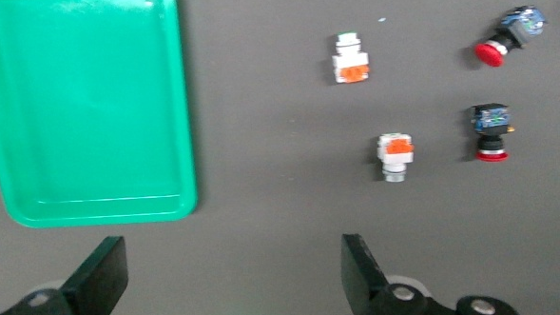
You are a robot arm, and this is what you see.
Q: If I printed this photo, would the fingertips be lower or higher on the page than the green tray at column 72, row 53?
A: lower
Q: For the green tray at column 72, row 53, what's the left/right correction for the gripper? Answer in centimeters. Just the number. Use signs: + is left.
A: +23.3
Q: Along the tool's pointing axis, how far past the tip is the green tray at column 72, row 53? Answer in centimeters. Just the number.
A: 32.6
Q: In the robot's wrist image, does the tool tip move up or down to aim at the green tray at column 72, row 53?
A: up
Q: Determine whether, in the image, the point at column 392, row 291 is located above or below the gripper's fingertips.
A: below
